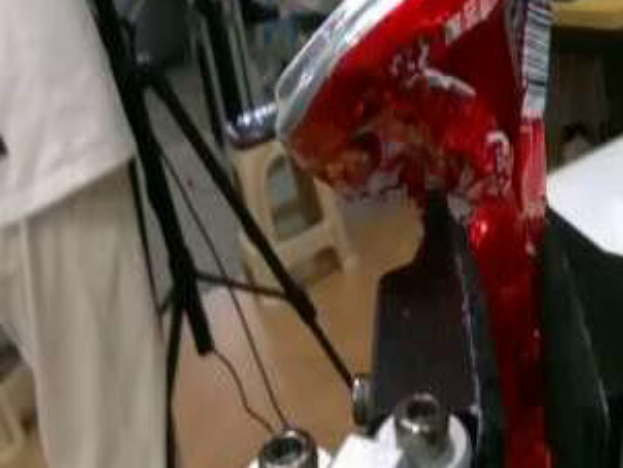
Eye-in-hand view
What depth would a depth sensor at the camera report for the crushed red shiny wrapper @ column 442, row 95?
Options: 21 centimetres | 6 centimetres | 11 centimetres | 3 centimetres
11 centimetres

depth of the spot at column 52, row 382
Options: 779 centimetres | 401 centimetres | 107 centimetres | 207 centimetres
107 centimetres

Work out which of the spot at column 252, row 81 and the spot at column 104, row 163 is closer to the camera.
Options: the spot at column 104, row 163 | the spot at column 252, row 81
the spot at column 104, row 163

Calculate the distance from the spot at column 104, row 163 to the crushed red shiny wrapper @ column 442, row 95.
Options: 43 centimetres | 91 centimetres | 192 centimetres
91 centimetres

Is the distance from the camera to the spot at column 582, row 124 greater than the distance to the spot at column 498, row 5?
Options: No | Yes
Yes

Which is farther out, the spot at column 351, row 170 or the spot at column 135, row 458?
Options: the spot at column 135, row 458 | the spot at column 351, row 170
the spot at column 135, row 458

